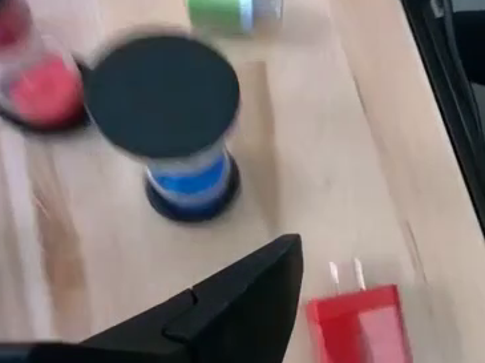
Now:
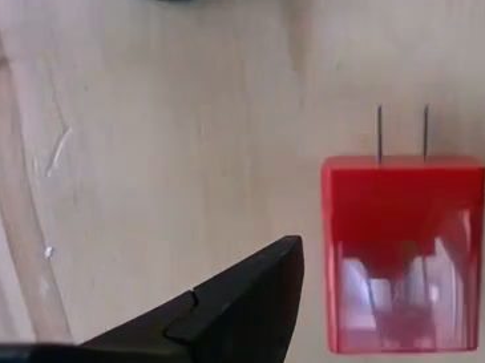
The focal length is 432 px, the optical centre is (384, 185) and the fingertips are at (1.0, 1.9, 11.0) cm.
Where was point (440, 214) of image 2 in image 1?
[378, 315]
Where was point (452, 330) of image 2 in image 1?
out of view
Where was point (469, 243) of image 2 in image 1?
[398, 329]
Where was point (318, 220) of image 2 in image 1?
[308, 343]
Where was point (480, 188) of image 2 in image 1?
[396, 296]
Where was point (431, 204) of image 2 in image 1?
[372, 309]
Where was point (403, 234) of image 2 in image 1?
[361, 332]
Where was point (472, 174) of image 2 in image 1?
[389, 288]
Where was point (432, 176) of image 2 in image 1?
[369, 293]
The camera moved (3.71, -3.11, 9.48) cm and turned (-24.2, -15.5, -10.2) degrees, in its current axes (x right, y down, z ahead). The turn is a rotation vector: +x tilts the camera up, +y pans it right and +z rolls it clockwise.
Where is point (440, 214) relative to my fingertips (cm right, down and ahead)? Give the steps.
Match in image 1: (378, 315)
Lens distortion: small
Without the rotation = (378, 315) rotated by (24.2, 15.5, 10.2) degrees = (490, 137)
Shift in y = 137 - 214 = -77 px
Pixels from centre = 137 - 185 = -48 px
Depth = (focal length × move down - pixels from centre × move ahead) / shift = (432 × (-3.11) - (-48) × 9.48) / (-77) = (-1343.52 - (-455.04)) / (-77) = -888.48 / (-77) = 11.5 cm
Right of the camera = (x - centre x) × depth / focal length = (440 - 384) × 11.5 / 432 = 1.5 cm
Down from the camera = (y - centre y) × depth / focal length = (214 - 185) × 11.5 / 432 = 0.8 cm
From the fingertips = (right, down, depth) - fingertips = (1.5, 0.8, 11.5) - (1.0, 1.9, 11.0) = (0.5, -1.1, 0.5) cm
Between the fingers? maybe
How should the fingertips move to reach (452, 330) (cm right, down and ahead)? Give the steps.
Match in image 1: out of view, so can't triangulate
Estimated depth ≈ 12.6 cm
Right of the camera = (x - centre x) × depth / focal length = (452 - 384) × 12.6 / 432 = 2.0 cm
Down from the camera = (y - centre y) × depth / focal length = (330 - 185) × 12.6 / 432 = 4.2 cm
From the fingertips = (right, down, depth) - fingertips = (2.0, 4.2, 12.6) - (1.0, 1.9, 11.0) = (1.0, 2.3, 1.6) cm
Between the fingers? no
